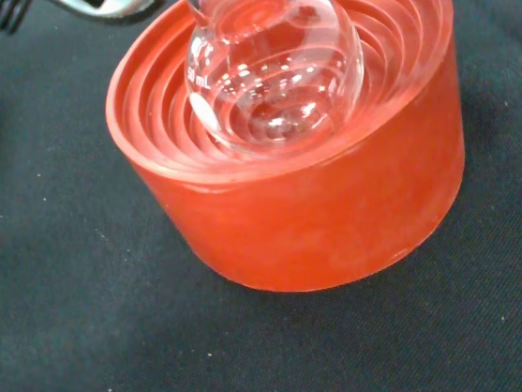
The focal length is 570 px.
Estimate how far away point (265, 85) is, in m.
0.146
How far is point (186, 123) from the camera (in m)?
0.165
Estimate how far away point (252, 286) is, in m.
0.163
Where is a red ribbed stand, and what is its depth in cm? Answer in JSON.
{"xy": [320, 218], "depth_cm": 13.4}
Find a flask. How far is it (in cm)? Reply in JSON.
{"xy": [275, 63], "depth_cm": 14.5}
